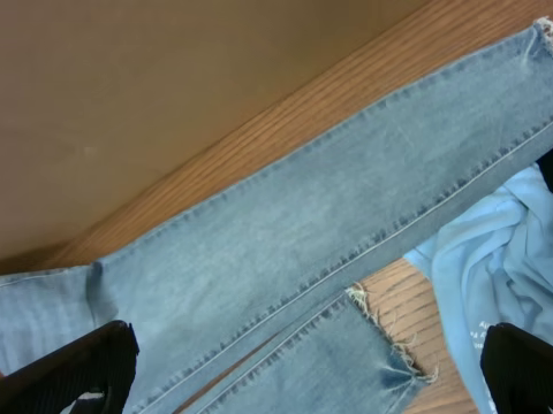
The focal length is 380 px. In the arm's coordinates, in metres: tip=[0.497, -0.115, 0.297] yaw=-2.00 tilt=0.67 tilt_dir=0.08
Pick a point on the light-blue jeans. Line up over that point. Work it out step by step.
Light-blue jeans: pixel (226, 285)
Where the gripper would land: (419, 281)
Gap right in the image ≈ -0.229 m
Gap up in the image ≈ -0.011 m
Image right, in the arm's axes = (cos(yaw), sin(yaw)) = (cos(-2.00), sin(-2.00)) = (-0.416, -0.909)
Image up, in the arm's axes = (-sin(yaw), cos(yaw)) = (0.909, -0.416)
Move = gap right * image right + gap up * image up = -0.229 * (-0.416, -0.909) + (-0.011) * (0.909, -0.416) = (0.085, 0.213) m
Goal = tip + move = (0.497, -0.115) + (0.085, 0.213) = (0.582, 0.098) m
Distance to move = sqrt(0.085^2 + 0.213^2) = 0.229 m
Already lined up (within 0.02 m)? 0.229 >= 0.02, so no
